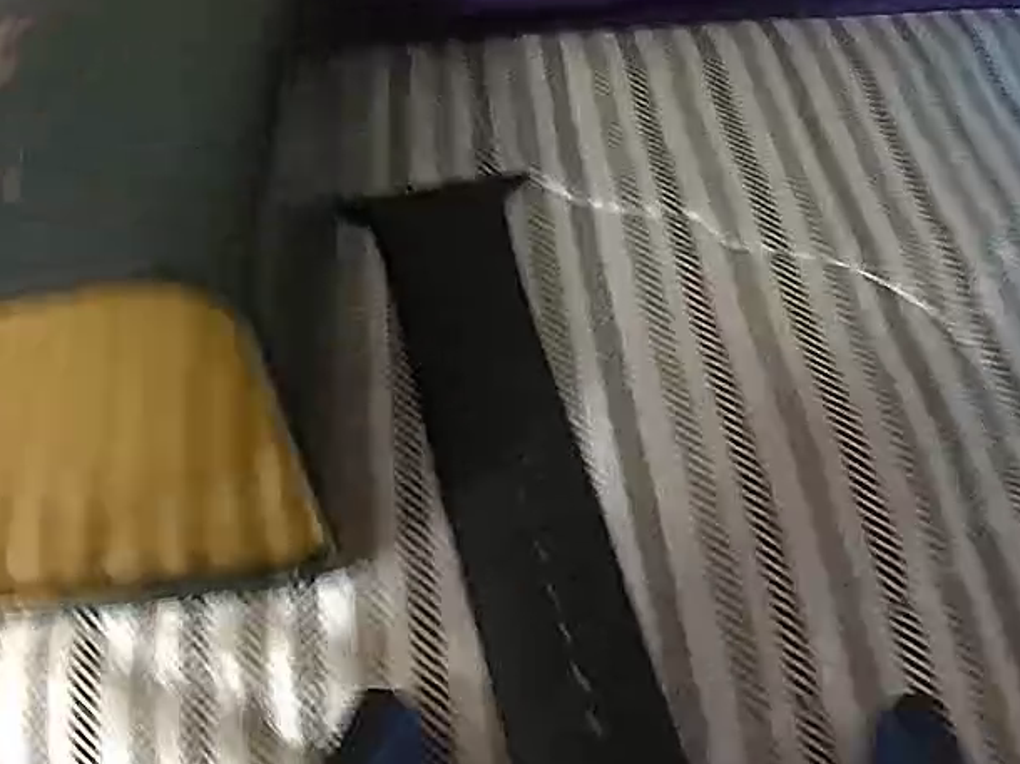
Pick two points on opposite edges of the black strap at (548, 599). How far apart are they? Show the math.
True size ≈ 2.1 cm
Edge pixels: (474, 623), (624, 576)
Apparent size = √((624 − 474)² + (623 − 576)²) = 157 px
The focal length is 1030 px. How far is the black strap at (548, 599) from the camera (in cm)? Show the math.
Depth = focal length × true size ÷ apparent size = 1030 × 2.1 ÷ 157 = 13.8 cm
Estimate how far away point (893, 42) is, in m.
0.209
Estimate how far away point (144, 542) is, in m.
0.119
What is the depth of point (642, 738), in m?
0.127
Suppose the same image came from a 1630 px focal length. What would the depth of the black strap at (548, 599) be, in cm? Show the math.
Depth = focal length × true size ÷ apparent size = 1630 × 2.1 ÷ 157 = 21.8 cm
